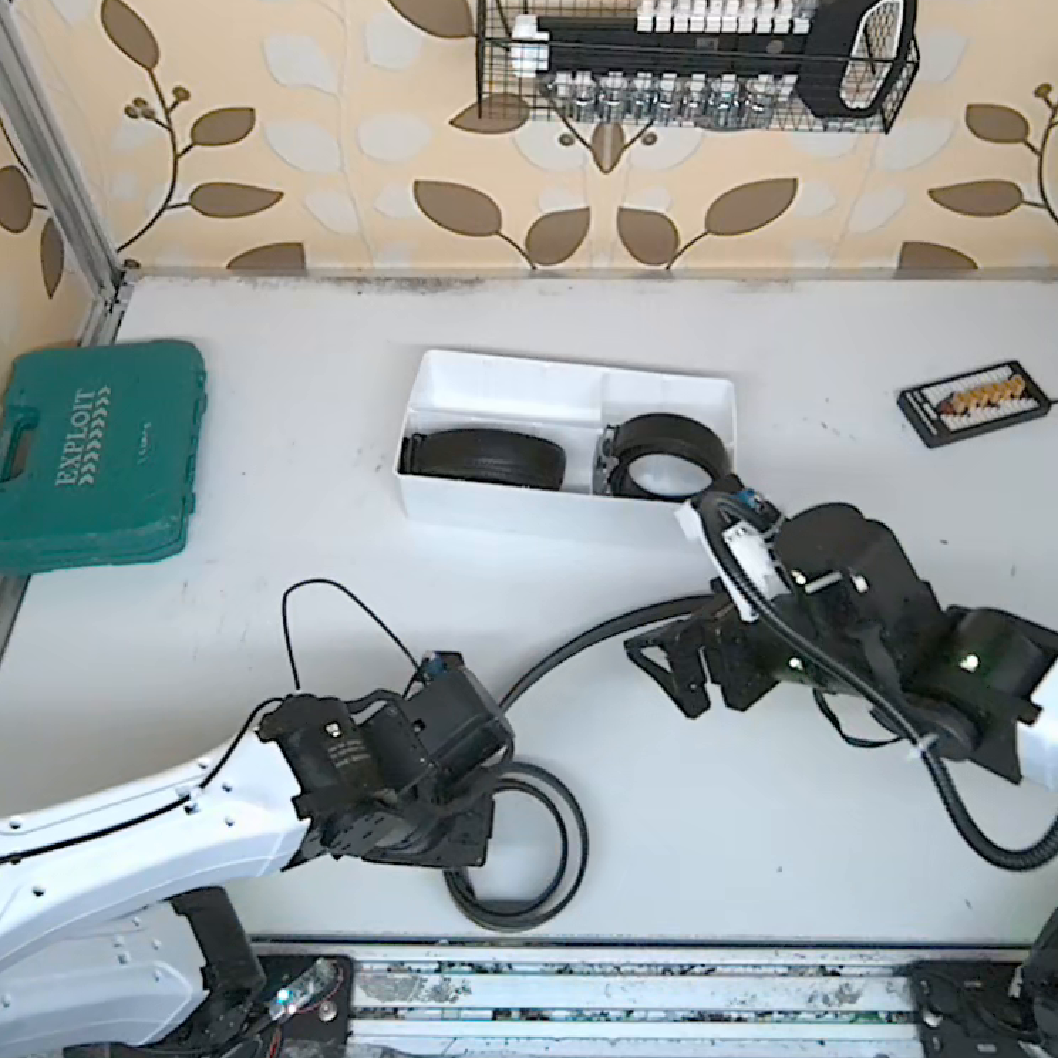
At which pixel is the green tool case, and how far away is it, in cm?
(97, 462), 100.2 cm
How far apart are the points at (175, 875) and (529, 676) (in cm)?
40.4
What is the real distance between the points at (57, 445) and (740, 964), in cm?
76.1
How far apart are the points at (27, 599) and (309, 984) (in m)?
0.444
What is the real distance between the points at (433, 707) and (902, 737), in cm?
27.8
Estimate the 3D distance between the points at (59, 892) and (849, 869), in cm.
60.0
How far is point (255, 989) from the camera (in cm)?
66.9
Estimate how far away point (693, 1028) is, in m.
0.771
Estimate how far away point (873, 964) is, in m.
0.782
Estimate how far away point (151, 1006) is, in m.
0.606
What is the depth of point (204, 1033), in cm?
65.0
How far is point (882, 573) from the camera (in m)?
0.611
